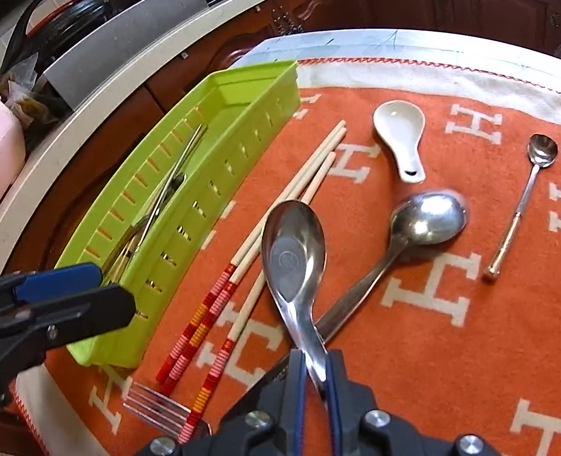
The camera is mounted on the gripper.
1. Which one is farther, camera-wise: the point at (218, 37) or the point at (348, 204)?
The point at (218, 37) is further away.
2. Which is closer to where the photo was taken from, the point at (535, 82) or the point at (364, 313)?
I'd say the point at (364, 313).
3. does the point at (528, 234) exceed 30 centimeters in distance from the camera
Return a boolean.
false
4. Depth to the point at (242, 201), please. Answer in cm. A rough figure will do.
The camera is 23 centimeters from the point at (242, 201).
